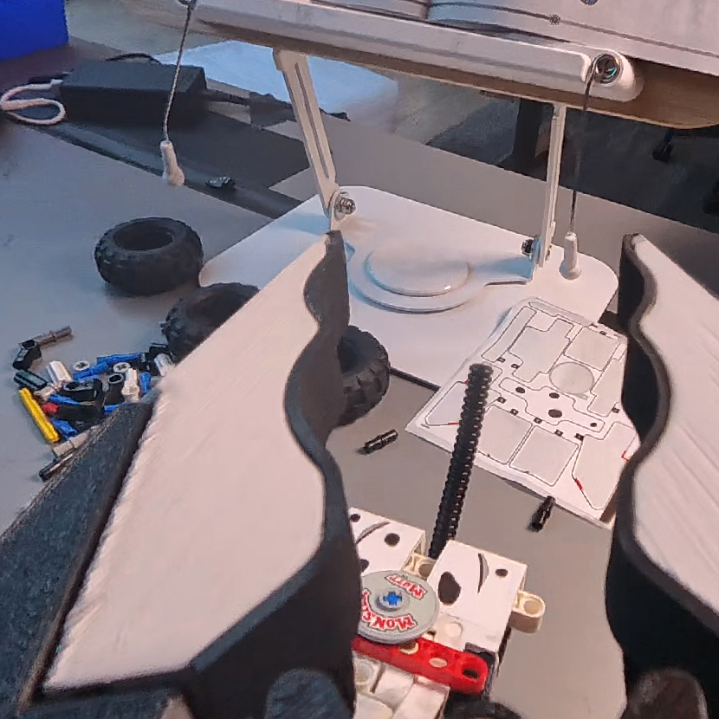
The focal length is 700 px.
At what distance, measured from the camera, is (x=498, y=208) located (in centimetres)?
50.9

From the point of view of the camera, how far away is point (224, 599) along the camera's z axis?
7.2 centimetres

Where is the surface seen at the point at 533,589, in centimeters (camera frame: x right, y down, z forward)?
(7.1, 8.9, 27.0)

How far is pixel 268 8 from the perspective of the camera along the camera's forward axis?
30.3cm

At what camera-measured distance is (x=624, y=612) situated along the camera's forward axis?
73mm

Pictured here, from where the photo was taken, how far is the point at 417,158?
1.897 feet

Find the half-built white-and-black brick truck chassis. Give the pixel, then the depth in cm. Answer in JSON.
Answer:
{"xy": [436, 623], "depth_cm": 17.8}

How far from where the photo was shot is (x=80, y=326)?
405 millimetres

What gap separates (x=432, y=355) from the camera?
0.374 metres

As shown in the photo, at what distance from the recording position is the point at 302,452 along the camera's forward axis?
3.43 inches
